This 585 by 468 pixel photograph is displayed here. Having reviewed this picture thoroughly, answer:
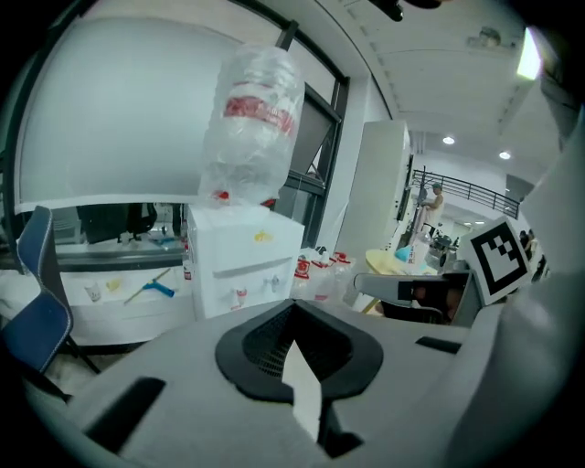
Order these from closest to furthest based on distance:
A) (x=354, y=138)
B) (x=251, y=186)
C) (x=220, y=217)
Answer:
(x=220, y=217) → (x=251, y=186) → (x=354, y=138)

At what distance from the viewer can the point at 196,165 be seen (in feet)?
2.327

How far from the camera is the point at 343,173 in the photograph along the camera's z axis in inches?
53.20

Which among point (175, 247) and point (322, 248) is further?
point (322, 248)

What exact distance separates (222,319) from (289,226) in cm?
31.7

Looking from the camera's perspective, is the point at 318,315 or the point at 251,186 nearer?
the point at 318,315

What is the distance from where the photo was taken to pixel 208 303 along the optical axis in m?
0.279

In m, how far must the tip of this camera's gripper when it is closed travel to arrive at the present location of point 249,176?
0.294

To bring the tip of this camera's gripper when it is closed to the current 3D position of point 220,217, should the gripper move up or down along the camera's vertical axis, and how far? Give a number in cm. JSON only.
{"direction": "up", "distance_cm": 8.4}

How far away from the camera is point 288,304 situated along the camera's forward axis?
0.095 metres

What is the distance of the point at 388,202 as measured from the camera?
1.053 metres

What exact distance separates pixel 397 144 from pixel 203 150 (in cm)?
146.0

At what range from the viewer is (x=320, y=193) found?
148.1 centimetres

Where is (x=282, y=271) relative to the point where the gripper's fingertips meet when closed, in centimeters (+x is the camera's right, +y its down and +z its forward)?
(-3.8, 8.6, 34.5)

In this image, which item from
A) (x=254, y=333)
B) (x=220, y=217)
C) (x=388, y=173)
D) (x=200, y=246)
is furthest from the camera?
(x=388, y=173)

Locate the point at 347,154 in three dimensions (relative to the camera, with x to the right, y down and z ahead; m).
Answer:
(0.598, -0.812, 1.302)

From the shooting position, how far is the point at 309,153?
1.315m

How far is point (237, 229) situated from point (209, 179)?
148mm

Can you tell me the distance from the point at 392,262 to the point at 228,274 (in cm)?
72.5

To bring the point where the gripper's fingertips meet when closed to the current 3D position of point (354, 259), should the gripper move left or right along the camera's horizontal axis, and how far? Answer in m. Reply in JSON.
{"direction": "right", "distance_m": 0.583}

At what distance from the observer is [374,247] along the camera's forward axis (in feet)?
3.767

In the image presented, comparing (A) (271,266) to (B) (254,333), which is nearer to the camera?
(B) (254,333)

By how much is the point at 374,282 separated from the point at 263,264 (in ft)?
1.052

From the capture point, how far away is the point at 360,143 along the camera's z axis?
119.0 centimetres

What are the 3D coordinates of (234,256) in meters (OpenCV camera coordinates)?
(-0.126, 0.056, 0.289)

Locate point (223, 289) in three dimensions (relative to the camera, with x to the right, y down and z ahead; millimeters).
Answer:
(-181, 156, 329)

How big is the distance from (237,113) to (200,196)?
0.219 metres
